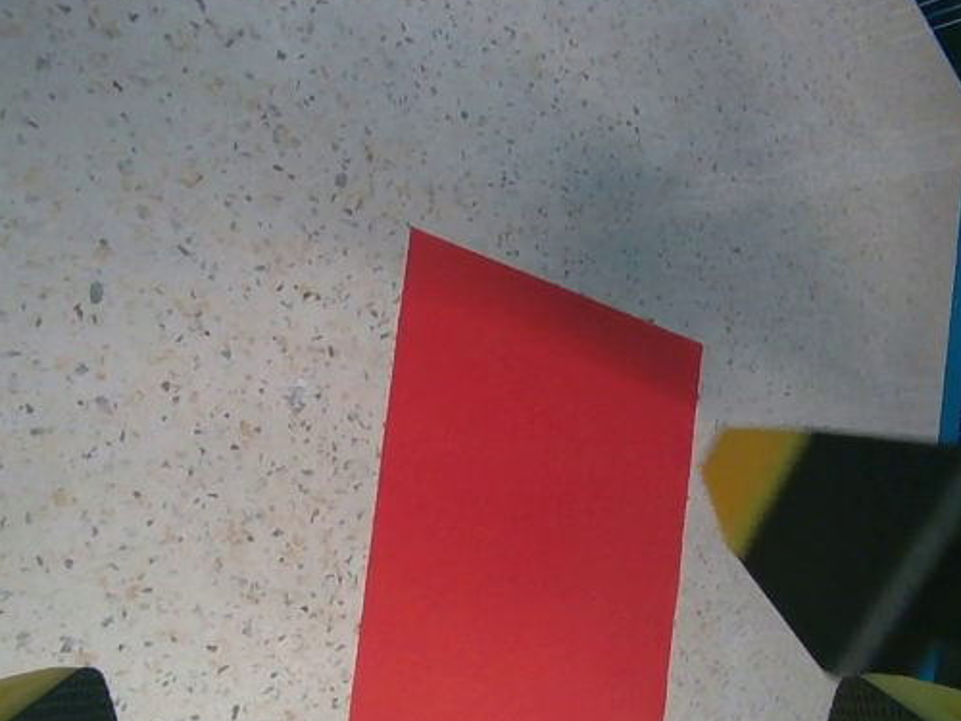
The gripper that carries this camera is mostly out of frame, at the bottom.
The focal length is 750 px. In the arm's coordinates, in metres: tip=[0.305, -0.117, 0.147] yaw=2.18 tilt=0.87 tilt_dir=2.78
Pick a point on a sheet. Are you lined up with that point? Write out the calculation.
Sheet: at (523, 550)
Where the gripper would land, going straight down: (98, 555)
Gap right in the image ≈ 0.162 m
Gap up in the image ≈ -0.018 m
Image right, in the arm's axes = (cos(yaw), sin(yaw)) = (cos(2.18), sin(2.18)) = (-0.572, 0.820)
Image up, in the arm's axes = (-sin(yaw), cos(yaw)) = (-0.820, -0.572)
Move = gap right × image right + gap up × image up = 0.162 × (-0.572, 0.820) + (-0.018) × (-0.820, -0.572) = (-0.078, 0.143) m
Goal = tip + move = (0.305, -0.117) + (-0.078, 0.143) = (0.227, 0.026) m
Distance to move = √((-0.078)² + 0.143²) = 0.163 m
Lined up (within 0.02 m)? 0.163 ≥ 0.02, so no
